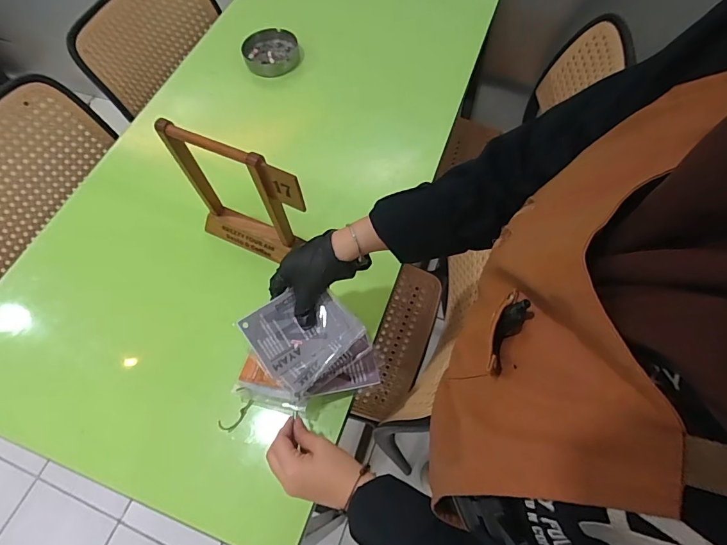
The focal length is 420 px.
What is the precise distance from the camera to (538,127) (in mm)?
416

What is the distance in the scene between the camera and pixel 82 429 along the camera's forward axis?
570mm

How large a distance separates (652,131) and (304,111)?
986mm

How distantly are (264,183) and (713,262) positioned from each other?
0.43 m

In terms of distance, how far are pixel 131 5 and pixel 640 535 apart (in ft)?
4.12

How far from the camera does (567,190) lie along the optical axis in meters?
0.30

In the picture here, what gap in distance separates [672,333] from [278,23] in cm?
95.8

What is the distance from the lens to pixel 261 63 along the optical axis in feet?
2.78

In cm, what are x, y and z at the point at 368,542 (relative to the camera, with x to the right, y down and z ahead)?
(0.5, 26.4, 40.8)

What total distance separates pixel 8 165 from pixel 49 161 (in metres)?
0.07

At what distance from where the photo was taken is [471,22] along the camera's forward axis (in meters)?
1.06

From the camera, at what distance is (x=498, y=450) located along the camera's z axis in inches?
9.85

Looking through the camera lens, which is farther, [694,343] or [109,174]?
[109,174]

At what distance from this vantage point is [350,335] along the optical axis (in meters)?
0.50

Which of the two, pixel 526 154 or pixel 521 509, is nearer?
pixel 521 509

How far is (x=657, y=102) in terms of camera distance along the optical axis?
261 millimetres

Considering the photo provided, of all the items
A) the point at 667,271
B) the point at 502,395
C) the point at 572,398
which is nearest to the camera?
the point at 667,271

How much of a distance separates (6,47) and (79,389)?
6.413 ft

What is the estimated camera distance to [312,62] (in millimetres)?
994

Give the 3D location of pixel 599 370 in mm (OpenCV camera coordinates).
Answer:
(124, 51, 219)

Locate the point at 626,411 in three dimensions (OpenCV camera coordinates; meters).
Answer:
(0.126, 0.067, 0.200)

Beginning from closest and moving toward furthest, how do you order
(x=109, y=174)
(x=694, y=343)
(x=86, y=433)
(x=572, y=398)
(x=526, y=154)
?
(x=694, y=343) < (x=572, y=398) < (x=526, y=154) < (x=86, y=433) < (x=109, y=174)

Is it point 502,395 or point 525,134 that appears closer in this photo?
point 502,395
